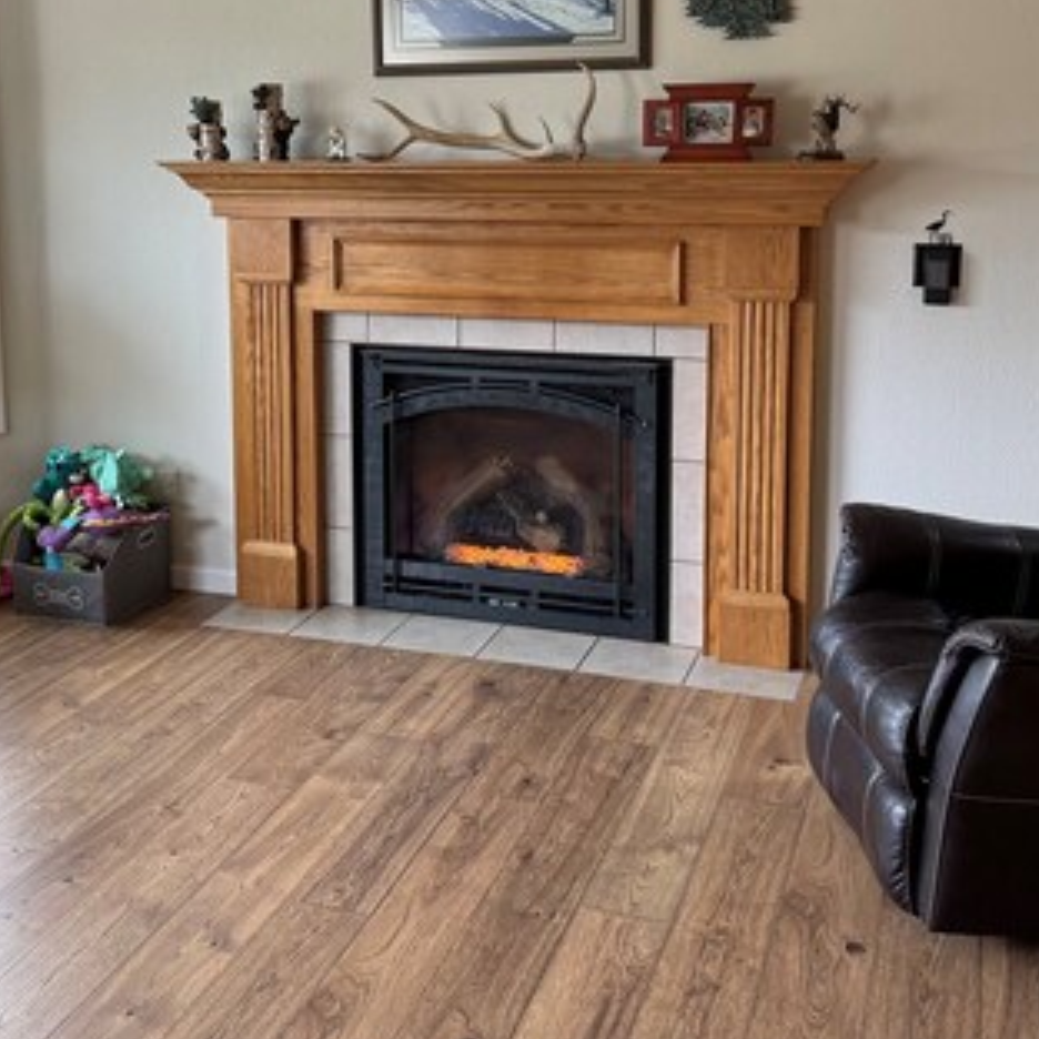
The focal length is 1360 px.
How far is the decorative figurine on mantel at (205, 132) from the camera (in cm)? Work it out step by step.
Opposite edges: (202, 96), (211, 161)
True span ≈ 19.6 cm
Span in the image = sqrt((211 - 202)^2 + (161 - 96)^2) = 66 px
Depth = focal length * true span / span in the image = 1360 * 19.6 / 66 = 403.9 cm
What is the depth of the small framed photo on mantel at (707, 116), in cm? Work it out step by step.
Opposite edges: (641, 121), (773, 121)
True span ≈ 34.7 cm
Span in the image = 773 - 641 = 132 px
Depth = focal length * true span / span in the image = 1360 * 34.7 / 132 = 357.5 cm
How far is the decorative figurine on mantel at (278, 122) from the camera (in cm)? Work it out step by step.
Opposite edges: (272, 82), (281, 162)
True span ≈ 23.6 cm
Span in the image = sqrt((281 - 272)^2 + (162 - 82)^2) = 81 px
Depth = focal length * true span / span in the image = 1360 * 23.6 / 81 = 396.2 cm
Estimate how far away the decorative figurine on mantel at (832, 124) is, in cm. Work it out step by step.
Opposite edges: (839, 95), (818, 161)
True span ≈ 17.8 cm
Span in the image = sqrt((839 - 818)^2 + (161 - 95)^2) = 69 px
Depth = focal length * true span / span in the image = 1360 * 17.8 / 69 = 350.8 cm
